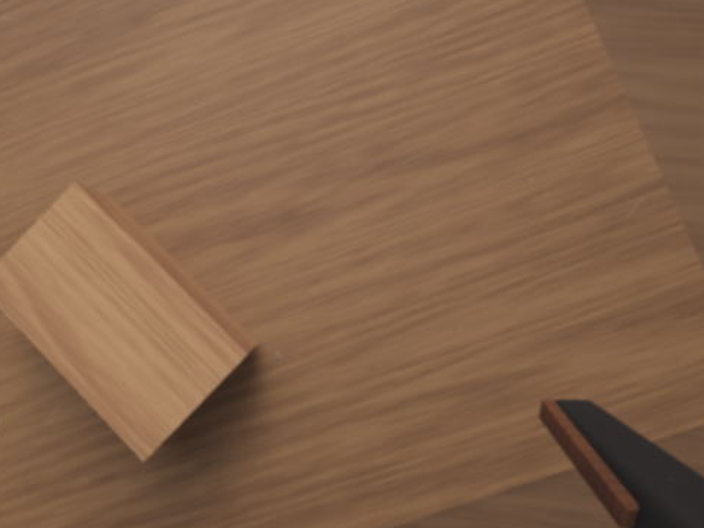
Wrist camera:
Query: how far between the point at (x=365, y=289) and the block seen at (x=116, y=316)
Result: Roughly 0.093 m in a straight line.
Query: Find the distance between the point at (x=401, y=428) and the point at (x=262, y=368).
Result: My estimate is 0.057 m.
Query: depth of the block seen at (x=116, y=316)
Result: The block seen at (x=116, y=316) sits about 0.183 m away.
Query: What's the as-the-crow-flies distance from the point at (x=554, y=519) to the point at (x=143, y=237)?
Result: It's about 0.182 m.
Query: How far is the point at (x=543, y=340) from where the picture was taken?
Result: About 0.227 m.
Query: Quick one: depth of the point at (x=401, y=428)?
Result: Around 0.223 m.
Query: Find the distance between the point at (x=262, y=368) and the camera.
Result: Around 0.220 m.
